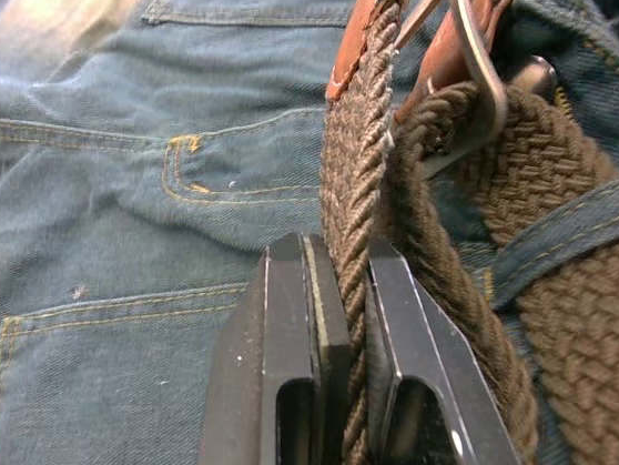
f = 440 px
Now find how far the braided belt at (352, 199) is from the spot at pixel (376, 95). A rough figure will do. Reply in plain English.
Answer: Looks like 2 cm.
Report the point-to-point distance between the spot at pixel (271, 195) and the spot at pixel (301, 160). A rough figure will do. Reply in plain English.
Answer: Estimated: 2 cm.
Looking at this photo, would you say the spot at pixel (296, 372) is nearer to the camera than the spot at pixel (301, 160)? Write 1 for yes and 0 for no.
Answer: 1
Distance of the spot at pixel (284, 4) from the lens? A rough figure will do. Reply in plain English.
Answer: 23 cm.
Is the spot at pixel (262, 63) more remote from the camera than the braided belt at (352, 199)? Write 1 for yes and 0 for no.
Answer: 1
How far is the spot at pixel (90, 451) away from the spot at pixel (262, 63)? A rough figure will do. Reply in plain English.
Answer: ~17 cm
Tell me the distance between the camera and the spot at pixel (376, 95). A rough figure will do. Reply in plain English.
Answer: About 8 cm.
